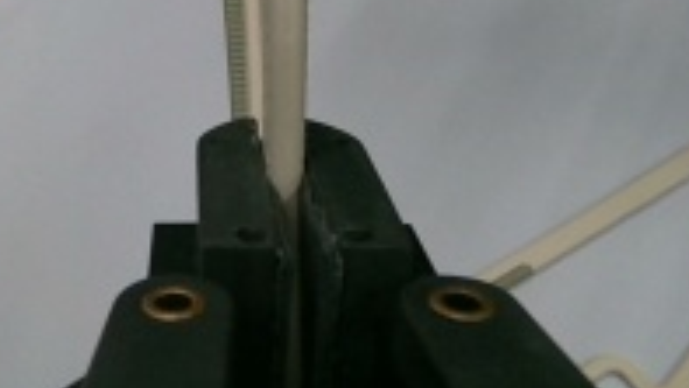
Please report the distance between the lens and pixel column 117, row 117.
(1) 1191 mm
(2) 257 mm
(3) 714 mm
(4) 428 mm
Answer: (4) 428 mm
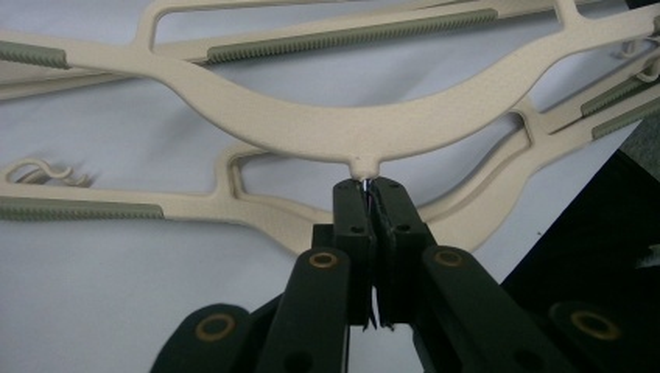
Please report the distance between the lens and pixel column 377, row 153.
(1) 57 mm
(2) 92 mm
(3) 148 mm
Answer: (2) 92 mm
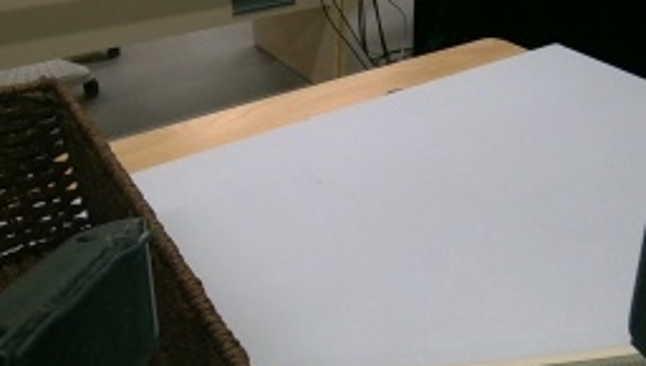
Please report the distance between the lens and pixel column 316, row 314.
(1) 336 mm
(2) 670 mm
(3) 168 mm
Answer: (1) 336 mm
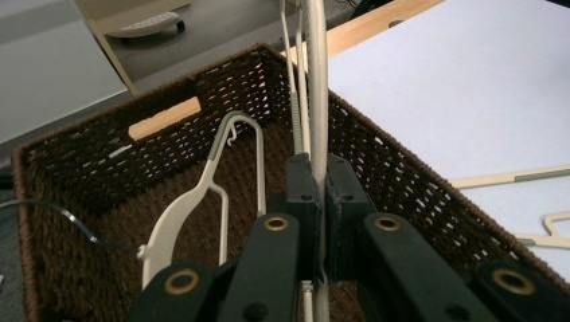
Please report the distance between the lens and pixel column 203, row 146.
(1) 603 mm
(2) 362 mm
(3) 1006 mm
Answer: (2) 362 mm
